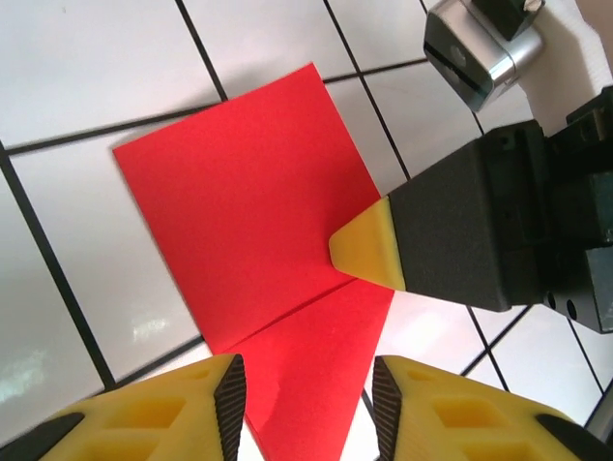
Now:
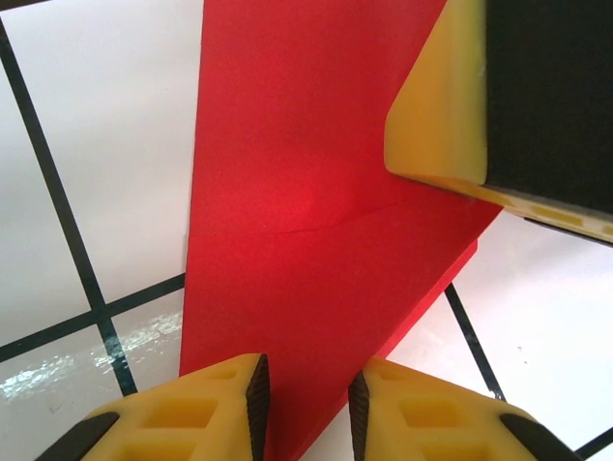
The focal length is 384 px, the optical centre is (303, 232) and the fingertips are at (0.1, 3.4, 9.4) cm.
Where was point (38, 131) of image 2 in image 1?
[42, 236]
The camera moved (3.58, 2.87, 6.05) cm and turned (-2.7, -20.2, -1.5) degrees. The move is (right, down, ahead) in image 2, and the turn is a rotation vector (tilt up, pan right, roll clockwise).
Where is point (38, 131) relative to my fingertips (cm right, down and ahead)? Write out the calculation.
Same point in image 1: (42, 236)
Lens distortion: small
Without the rotation = (42, 236) rotated by (2.7, 20.2, 1.5) degrees = (207, 214)
Disparity in x = 207 - 38 = 169 px
Pixels from centre = 207 - 303 = -96 px
Depth = (focal length * move right - pixels from centre * move ahead) / disparity = (384 * 3.58 - (-96) * 6.05) / 169 = (1374.72 - (-580.8)) / 169 = 1955.52 / 169 = 11.6 cm
Right of the camera ~ -8.2 cm
Down from the camera ~ -3.1 cm
Offset = (right, down, depth) - fingertips = (-8.2, -3.1, 11.6) - (0.1, 3.4, 9.4) = (-8.3, -6.5, 2.2) cm
Between the fingers? no
